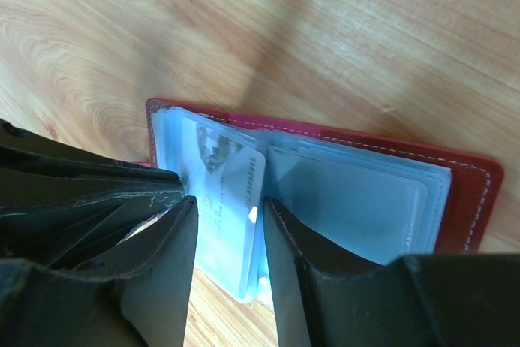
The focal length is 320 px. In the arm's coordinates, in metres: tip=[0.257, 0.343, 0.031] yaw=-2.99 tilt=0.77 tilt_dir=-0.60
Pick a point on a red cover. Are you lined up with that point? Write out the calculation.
Red cover: at (476, 170)
Going straight down, the gripper lands at: (228, 198)
Gap right in the picture ≈ 0.090 m
Gap up in the picture ≈ 0.032 m
Picture right, in the arm's axes = (cos(yaw), sin(yaw)) = (cos(-2.99), sin(-2.99)) = (-0.989, -0.151)
Picture up, in the arm's axes = (-sin(yaw), cos(yaw)) = (0.151, -0.989)
Move = gap right * picture right + gap up * picture up = 0.090 * (-0.989, -0.151) + 0.032 * (0.151, -0.989) = (-0.084, -0.045) m
Goal = tip + move = (0.257, 0.343) + (-0.084, -0.045) = (0.173, 0.298) m
Distance to move = sqrt((-0.084)^2 + (-0.045)^2) = 0.095 m
Lined up (within 0.02 m)? 0.095 >= 0.02, so no
